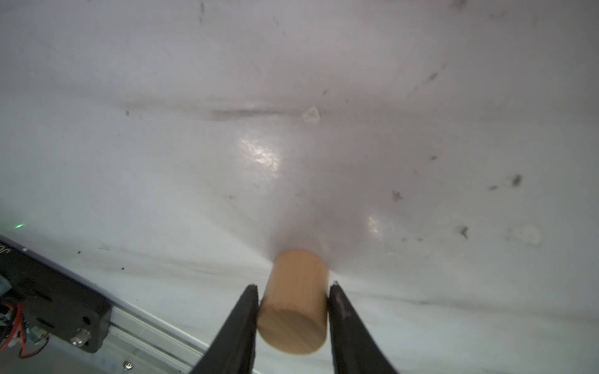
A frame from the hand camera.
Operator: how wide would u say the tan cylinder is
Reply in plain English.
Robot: Maybe 2.7 centimeters.
